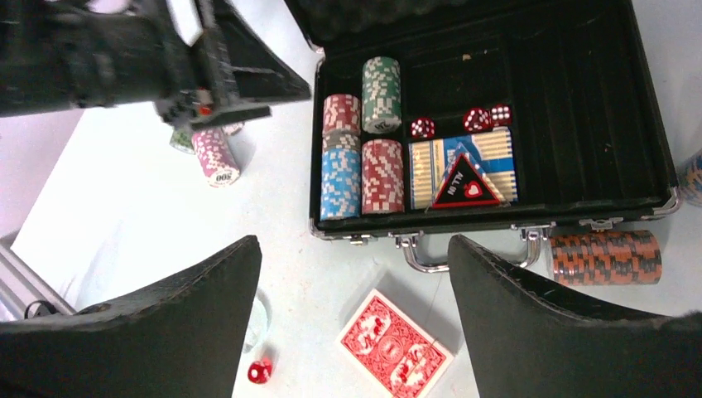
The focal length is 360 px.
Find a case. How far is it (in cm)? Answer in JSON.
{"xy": [556, 64], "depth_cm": 32.8}
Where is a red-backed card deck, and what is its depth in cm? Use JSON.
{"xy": [393, 350], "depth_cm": 31.1}
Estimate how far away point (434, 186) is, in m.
0.324
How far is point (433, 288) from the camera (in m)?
0.329
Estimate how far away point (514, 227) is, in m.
0.285
